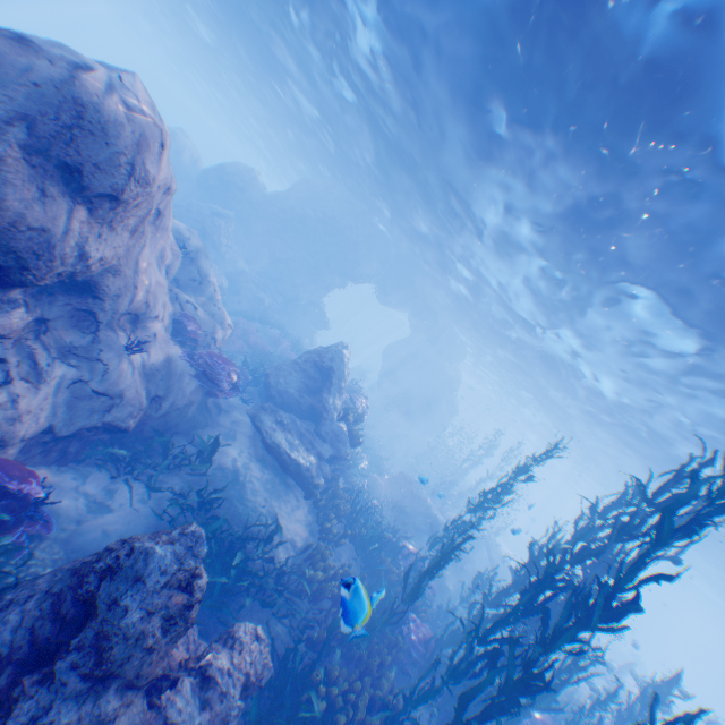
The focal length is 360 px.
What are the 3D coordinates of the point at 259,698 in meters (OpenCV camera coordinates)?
(-1.76, 5.77, 6.23)

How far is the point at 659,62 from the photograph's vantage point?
6602mm

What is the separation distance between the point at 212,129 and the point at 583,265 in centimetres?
7236

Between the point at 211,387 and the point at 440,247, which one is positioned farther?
the point at 440,247

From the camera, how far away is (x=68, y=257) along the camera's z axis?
5.52 metres

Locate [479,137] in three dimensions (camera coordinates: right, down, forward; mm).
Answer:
(3836, -7357, 11859)

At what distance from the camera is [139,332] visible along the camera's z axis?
838cm

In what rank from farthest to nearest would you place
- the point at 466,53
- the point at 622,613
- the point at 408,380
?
the point at 408,380 → the point at 466,53 → the point at 622,613

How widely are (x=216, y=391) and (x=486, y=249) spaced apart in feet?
46.2

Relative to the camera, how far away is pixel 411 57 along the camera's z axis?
451 inches

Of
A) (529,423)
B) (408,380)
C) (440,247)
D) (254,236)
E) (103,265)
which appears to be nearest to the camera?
(103,265)

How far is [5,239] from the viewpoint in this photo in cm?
470

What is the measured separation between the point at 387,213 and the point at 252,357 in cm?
1358

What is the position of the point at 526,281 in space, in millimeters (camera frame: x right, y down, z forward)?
(7634, -3777, 16906)

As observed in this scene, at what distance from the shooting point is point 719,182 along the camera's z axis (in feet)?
24.1

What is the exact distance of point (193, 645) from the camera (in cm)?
594

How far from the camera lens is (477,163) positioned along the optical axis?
13000mm

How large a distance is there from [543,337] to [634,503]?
51.0 ft

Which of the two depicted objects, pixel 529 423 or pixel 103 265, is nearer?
pixel 103 265

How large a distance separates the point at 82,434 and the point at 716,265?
14.8m

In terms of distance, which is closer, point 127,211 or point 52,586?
point 52,586

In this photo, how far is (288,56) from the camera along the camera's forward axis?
18219 millimetres

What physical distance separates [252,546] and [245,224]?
2478 cm
